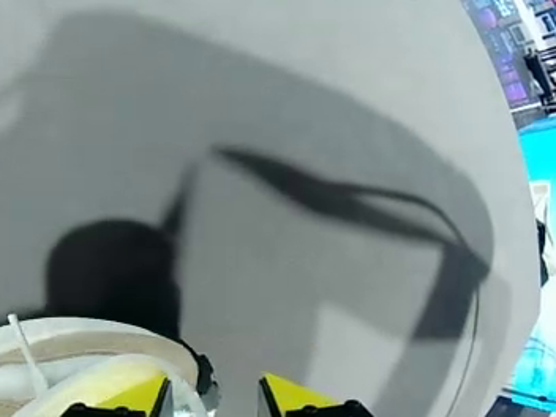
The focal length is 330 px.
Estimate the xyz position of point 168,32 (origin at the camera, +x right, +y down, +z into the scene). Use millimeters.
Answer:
(-64, -116, 187)

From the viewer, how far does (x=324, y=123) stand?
0.24m

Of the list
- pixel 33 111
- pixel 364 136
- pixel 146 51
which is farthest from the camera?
pixel 364 136

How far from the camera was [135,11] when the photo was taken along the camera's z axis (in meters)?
0.18

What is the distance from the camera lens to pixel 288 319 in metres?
0.20

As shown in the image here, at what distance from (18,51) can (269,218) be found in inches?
7.38

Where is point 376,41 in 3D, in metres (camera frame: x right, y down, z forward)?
(0.103, -0.166, 0.295)

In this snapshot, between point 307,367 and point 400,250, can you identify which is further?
point 400,250

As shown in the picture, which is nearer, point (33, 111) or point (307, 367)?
point (33, 111)

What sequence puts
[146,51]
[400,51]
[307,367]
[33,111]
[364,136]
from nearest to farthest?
[33,111] → [146,51] → [307,367] → [364,136] → [400,51]

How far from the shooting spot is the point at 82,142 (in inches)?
6.06

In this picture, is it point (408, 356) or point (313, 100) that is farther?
point (408, 356)

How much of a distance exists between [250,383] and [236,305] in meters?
0.05

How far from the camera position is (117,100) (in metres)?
0.17

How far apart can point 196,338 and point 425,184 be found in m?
0.24

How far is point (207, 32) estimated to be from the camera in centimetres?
20.1

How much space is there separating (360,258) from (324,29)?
191 mm

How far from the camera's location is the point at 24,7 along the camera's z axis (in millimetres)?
139

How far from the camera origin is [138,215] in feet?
0.54

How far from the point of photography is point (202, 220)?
0.601 ft

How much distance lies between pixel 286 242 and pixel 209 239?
0.167 feet

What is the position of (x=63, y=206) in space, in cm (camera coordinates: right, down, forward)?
(-10.7, -0.4, 14.5)

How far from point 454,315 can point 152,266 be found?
0.30 m
